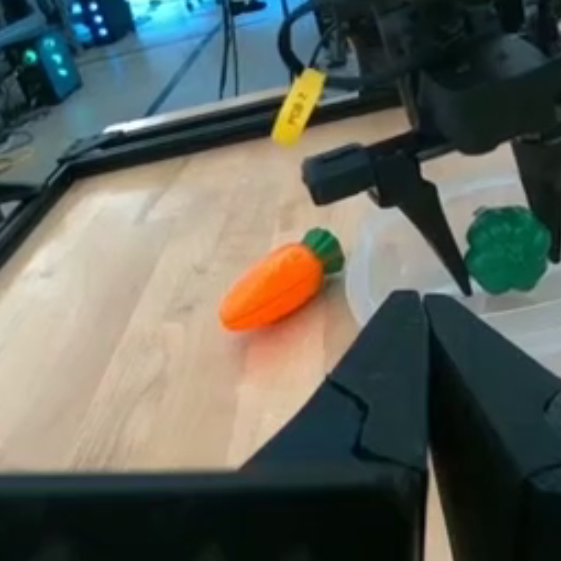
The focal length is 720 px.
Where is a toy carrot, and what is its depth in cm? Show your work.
Position in the image: (282, 280)
Edges: (223, 324), (338, 242)
Size in the image = √((338 − 223)² + (324 − 242)²) = 141 px
Actual size ≈ 9.0 cm
Distance from the camera = focal length × actual size / size in the image = 720 × 9.0 / 141 = 46.0 cm
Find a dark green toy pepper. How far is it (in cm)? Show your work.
Position in the image: (507, 236)
Edges: (508, 207), (508, 289)
Size in the image = 289 − 207 = 82 px
Actual size ≈ 4.5 cm
Distance from the camera = focal length × actual size / size in the image = 720 × 4.5 / 82 = 39.5 cm
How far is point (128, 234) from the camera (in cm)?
63.2
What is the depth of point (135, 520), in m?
0.036
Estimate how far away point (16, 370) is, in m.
0.473
